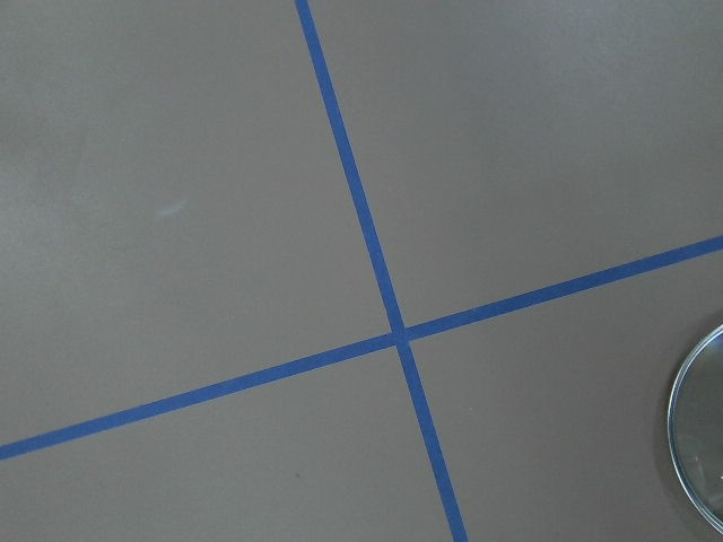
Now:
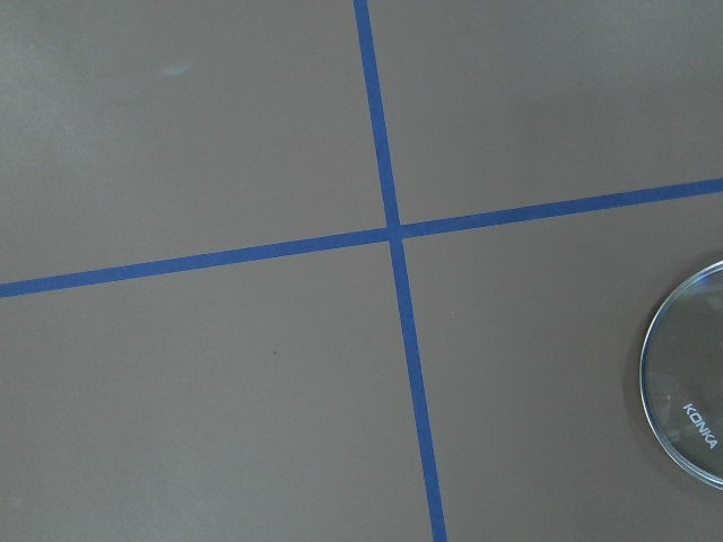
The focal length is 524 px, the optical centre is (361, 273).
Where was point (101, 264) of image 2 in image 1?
[114, 408]
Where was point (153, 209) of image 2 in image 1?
[161, 346]
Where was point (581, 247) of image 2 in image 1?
[586, 326]
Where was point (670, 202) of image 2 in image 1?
[665, 270]
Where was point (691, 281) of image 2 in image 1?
[702, 345]
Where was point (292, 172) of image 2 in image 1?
[292, 291]
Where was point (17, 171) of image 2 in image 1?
[26, 326]
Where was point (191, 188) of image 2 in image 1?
[196, 319]
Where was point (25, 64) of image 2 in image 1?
[28, 224]
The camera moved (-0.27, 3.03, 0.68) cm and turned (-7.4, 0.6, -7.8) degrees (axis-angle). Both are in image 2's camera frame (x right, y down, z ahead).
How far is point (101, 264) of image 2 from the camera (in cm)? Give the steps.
In image 1: (114, 408)
Lens distortion: small
Without the rotation = (114, 408) rotated by (7.4, -0.6, 7.8) degrees = (101, 304)
Shift in y = 304 - 264 = 40 px
Pixels from centre = 304 - 273 = 31 px
Depth = (focal length * move down - pixels from centre * move ahead) / shift = (524 * 3.03 - 31 * 0.68) / 40 = (1587.72 - 21.08) / 40 = 1566.64 / 40 = 39.2 cm
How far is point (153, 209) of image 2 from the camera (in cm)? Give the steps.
In image 1: (161, 346)
Lens distortion: small
Without the rotation = (161, 346) rotated by (7.4, -0.6, 7.8) degrees = (153, 250)
Shift in y = 250 - 209 = 41 px
Pixels from centre = 250 - 273 = -23 px
Depth = (focal length * move down - pixels from centre * move ahead) / shift = (524 * 3.03 - (-23) * 0.68) / 41 = (1587.72 - (-15.64)) / 41 = 1603.36 / 41 = 39.1 cm
